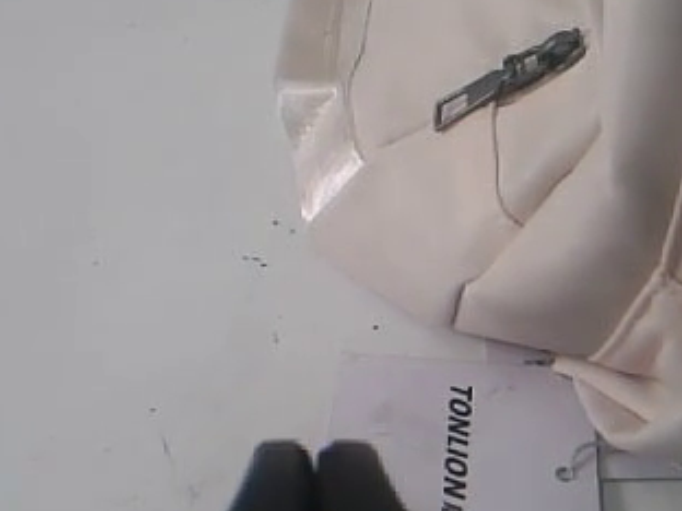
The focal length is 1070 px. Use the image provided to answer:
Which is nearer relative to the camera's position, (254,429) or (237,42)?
(254,429)

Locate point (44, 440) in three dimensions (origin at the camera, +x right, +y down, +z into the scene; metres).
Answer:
(-0.072, 0.045, 0.260)

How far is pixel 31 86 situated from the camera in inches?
14.63

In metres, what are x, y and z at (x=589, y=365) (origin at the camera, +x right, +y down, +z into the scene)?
(0.056, 0.025, 0.248)

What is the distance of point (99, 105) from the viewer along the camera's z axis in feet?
1.180

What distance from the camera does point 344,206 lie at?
27.7 centimetres

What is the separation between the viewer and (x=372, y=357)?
0.889ft

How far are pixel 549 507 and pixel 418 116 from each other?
9.4 cm

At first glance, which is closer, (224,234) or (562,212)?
(562,212)

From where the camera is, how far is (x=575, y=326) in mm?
223

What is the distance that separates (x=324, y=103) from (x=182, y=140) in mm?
68

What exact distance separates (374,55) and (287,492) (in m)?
0.202

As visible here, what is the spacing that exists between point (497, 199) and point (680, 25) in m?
0.061

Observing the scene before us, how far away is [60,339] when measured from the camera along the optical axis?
0.283 metres

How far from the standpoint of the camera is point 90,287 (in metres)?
0.297

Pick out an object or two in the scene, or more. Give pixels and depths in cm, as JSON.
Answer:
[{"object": "white paper label", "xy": [477, 481], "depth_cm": 24.3}]

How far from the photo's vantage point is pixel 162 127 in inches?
13.68
